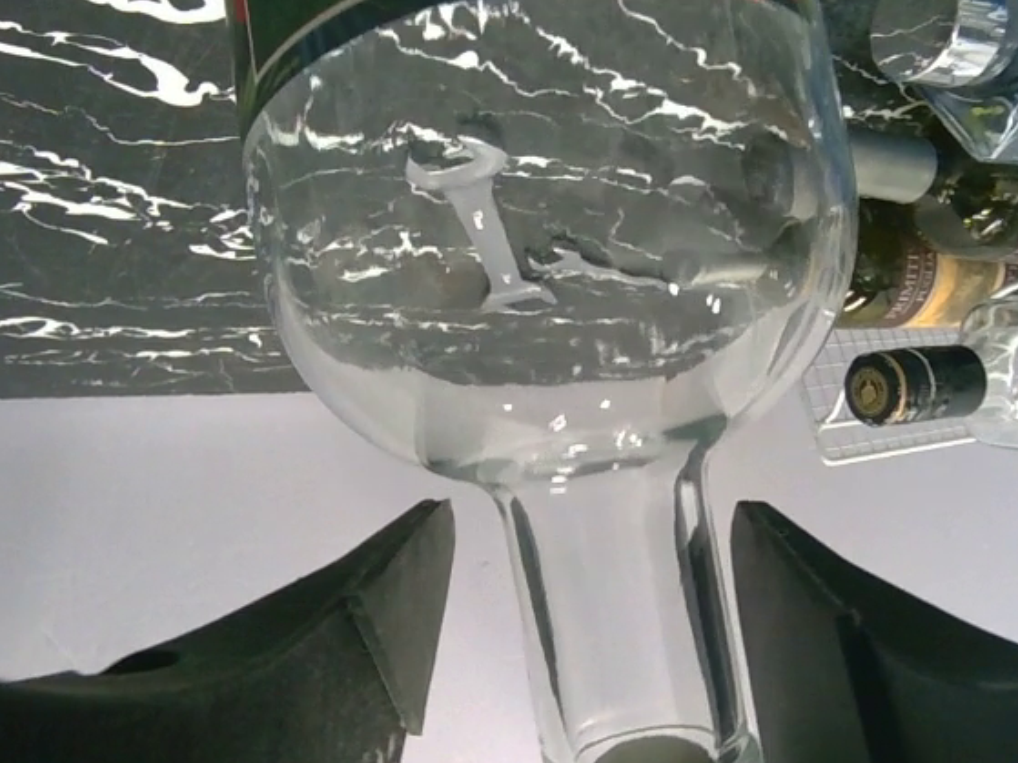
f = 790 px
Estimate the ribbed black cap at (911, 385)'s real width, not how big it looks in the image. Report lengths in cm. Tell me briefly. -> 2.7 cm wide.
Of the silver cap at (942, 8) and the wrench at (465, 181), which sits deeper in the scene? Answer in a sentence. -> The more distant is the silver cap.
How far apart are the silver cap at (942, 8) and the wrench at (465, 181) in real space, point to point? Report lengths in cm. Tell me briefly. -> Straight line: 20.6 cm.
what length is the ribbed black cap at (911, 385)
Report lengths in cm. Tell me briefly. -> 5.6 cm.
